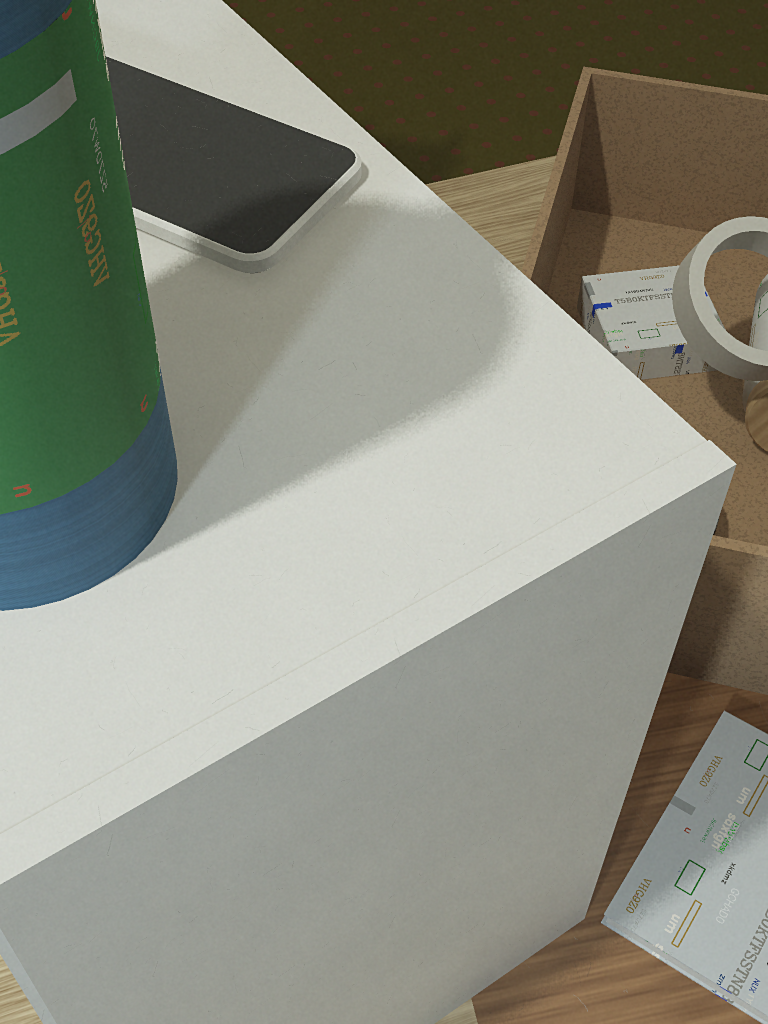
Between the spot at [377, 541] and the box at [639, 321], the nearer to the camera turns out to be the spot at [377, 541].
The distance between the lens and the phone at [222, 171] is 453mm.
The segment joining the box at [639, 321] and the phone at [222, 171] has a length of 481mm.
From the look of it, the spot at [154, 582] is 354mm from the camera.
The actual distance between the spot at [530, 325] and the spot at [737, 568] is close to 288mm.
The distance from the spot at [377, 541] to the spot at [210, 296] is 114mm.
Weighing the spot at [176, 877] against the spot at [737, 568] for camera distance, the nearer is the spot at [176, 877].
In this image, the depth of the spot at [210, 296] is roughly 425mm.
